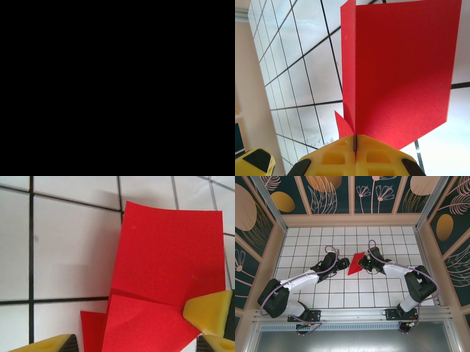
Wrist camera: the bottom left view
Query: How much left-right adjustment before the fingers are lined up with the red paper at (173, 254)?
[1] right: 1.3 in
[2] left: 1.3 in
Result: [1]
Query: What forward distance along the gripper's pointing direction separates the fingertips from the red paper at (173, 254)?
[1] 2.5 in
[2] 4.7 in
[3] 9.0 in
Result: [2]
